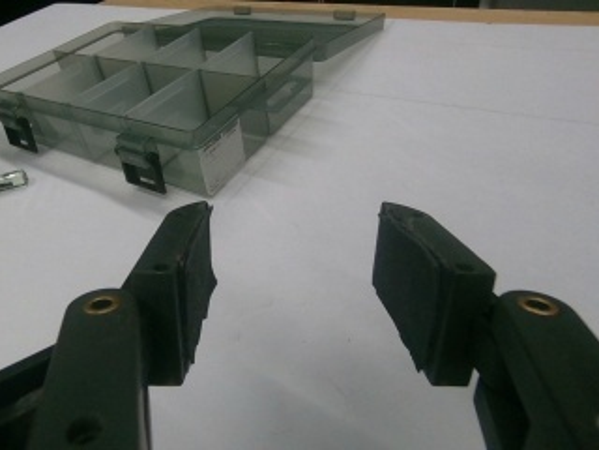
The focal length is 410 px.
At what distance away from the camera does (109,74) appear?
0.279 m

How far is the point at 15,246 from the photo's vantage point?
19.7cm

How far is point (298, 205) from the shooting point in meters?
0.208

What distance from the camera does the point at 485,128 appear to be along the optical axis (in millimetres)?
249

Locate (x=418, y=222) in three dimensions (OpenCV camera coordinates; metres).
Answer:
(0.026, -0.001, 0.091)

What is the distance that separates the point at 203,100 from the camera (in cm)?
25.3

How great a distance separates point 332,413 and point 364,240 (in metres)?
0.079

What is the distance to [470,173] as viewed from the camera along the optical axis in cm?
22.0

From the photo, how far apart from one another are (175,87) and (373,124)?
0.123 metres

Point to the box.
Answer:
[167,85]

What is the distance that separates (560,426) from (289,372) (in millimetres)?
102

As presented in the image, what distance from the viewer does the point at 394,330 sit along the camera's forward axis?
0.507 ft

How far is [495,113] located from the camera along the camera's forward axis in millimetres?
261

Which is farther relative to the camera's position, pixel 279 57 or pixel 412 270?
pixel 279 57

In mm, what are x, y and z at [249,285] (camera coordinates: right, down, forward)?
(-21, 26, 172)

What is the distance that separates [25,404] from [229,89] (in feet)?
0.686

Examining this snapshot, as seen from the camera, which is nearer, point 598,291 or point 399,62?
point 598,291

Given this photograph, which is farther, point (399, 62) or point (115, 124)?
point (399, 62)
